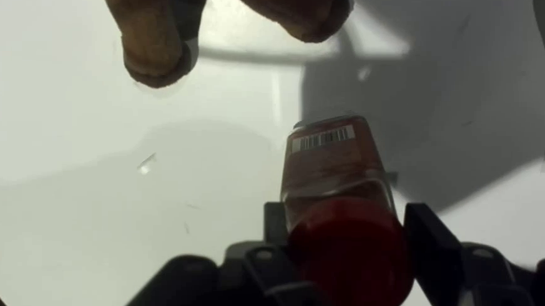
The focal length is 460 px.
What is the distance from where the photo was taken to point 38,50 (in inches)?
9.79

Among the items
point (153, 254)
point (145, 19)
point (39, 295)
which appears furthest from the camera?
point (39, 295)

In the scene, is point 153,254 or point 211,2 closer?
point 211,2

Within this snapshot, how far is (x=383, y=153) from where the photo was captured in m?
0.26

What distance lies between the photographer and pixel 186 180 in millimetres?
274

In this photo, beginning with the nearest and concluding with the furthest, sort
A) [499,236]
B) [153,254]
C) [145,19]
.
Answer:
[145,19]
[499,236]
[153,254]

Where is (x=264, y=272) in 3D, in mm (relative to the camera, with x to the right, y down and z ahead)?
(-2, 31, 116)

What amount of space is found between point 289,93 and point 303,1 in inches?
2.58

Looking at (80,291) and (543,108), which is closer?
(543,108)

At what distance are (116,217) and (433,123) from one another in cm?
19.9

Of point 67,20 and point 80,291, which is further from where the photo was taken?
point 80,291

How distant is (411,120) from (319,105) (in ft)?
0.16

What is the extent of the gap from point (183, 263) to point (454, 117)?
0.590ft

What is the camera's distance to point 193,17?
9.17 inches

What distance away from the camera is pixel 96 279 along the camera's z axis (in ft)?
1.03

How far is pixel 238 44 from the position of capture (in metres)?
0.24

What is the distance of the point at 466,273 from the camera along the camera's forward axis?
0.12m

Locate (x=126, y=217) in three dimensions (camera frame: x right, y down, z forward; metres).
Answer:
(-0.093, 0.041, 0.289)

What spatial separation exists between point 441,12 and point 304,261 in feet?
0.47

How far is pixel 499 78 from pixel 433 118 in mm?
36

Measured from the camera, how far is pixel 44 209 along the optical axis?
0.29 meters

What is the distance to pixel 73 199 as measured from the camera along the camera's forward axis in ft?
0.94

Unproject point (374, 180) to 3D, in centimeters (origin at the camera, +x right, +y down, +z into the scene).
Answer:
(3.7, 1.0, 16.5)
